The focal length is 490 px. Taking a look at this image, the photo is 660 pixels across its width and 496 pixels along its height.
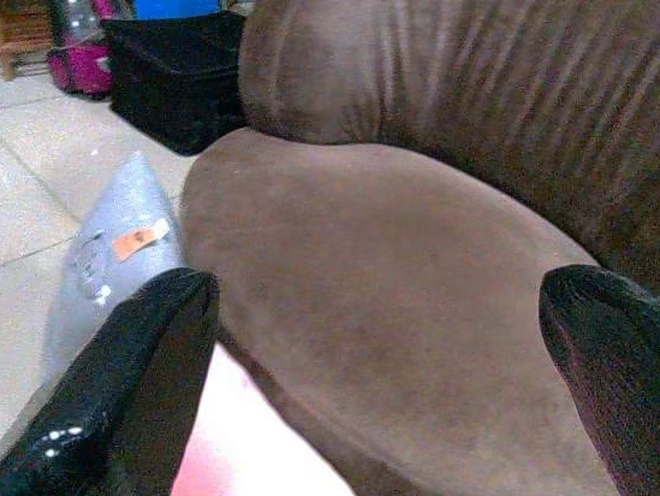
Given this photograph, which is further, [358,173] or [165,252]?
[358,173]

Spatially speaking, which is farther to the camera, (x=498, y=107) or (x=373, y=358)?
(x=498, y=107)

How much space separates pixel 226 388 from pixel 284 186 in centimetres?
28.6

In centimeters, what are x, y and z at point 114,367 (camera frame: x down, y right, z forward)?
(1.5, -2.8, 6.5)

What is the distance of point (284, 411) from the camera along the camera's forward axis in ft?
1.726

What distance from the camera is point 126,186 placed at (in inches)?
27.23

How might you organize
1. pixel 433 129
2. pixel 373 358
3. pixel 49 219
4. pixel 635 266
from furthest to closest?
pixel 49 219 > pixel 433 129 > pixel 635 266 > pixel 373 358

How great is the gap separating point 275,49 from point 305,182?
21.1cm

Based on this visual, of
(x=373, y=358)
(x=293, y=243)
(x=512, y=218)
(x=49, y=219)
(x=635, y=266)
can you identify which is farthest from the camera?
(x=49, y=219)

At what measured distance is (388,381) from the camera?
0.500m

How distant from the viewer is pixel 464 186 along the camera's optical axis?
81.2 centimetres

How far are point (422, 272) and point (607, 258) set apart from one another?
1.140ft

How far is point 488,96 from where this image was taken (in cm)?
79.6

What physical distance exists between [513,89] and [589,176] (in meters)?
0.180

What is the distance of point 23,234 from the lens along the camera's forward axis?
1.074 meters

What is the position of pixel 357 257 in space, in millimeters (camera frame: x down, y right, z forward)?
(11, 33, 586)

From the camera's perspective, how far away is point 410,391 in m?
0.495

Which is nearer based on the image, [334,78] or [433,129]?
[334,78]

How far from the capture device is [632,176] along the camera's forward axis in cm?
70.3

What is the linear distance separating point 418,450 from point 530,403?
0.128m

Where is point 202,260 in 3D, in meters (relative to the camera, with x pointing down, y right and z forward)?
(0.016, -0.154, 0.599)

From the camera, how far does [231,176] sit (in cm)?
69.5

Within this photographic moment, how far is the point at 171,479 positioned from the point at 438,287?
521mm
